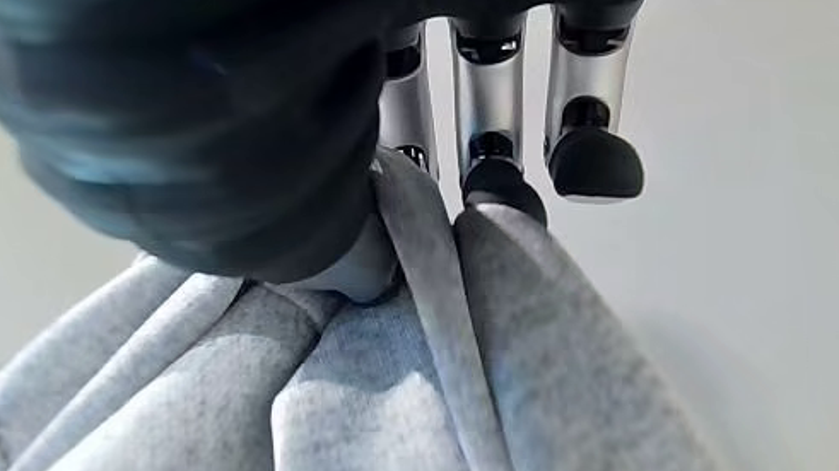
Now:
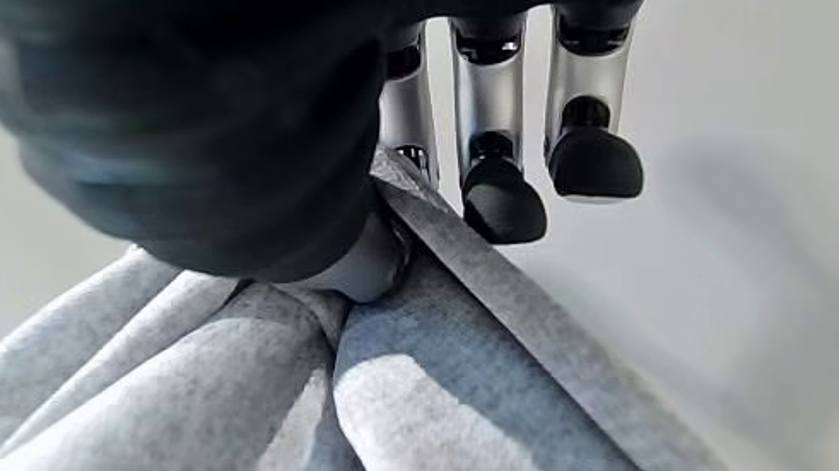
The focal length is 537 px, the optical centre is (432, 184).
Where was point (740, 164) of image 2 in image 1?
[610, 306]
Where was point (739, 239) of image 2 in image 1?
hidden
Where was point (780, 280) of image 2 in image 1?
hidden
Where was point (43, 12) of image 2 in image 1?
on the gripper
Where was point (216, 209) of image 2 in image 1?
on the gripper
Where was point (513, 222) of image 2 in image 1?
on the gripper
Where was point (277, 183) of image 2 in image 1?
on the gripper
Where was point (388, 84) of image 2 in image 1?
on the gripper
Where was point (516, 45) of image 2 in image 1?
on the gripper
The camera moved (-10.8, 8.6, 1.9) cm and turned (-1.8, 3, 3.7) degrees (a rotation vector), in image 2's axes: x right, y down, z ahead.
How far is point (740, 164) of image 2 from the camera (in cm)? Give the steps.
Same point in image 1: (610, 306)
Lens distortion: small
With the camera's turn undone = (610, 306) rotated by (1.8, -3, -3.7) degrees = (585, 276)
Parallax in x = 585 - 740 = -155 px
Pixels from centre = 585 - 432 = 153 px
Depth = (focal length * move right - pixels from centre * move ahead) / parallax = (537 * (-10.8) - 153 * 1.9) / (-155) = (-5799.6 - 290.7) / (-155) = -6090.3 / (-155) = 39.3 cm
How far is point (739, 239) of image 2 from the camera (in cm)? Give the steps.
Same point in image 1: hidden, so can't triangulate
Depth: about 39.9 cm
